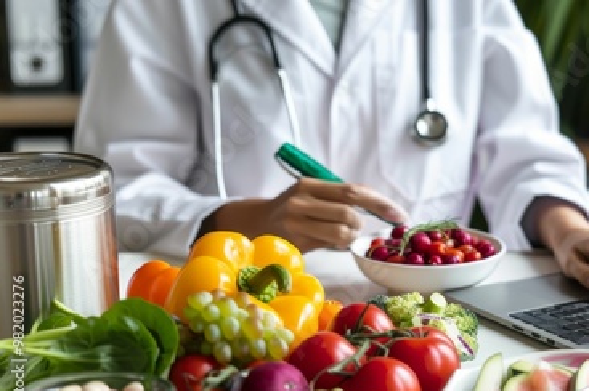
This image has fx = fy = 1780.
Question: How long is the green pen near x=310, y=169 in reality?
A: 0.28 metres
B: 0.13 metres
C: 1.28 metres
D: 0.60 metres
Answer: B

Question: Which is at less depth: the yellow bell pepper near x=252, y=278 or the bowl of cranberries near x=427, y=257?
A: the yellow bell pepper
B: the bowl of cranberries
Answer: A

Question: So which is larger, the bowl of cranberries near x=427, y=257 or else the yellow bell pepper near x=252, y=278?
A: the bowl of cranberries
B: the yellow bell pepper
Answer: A

